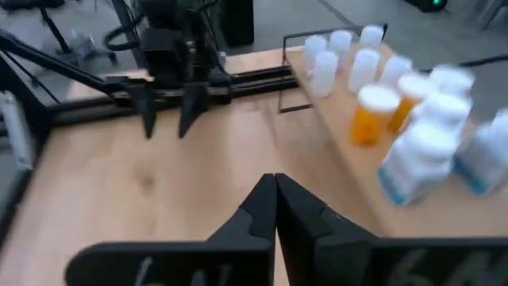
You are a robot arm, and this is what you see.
Actual length of the white bottle at (415, 168), please. Tell me briefly.
I'd say 8.9cm.
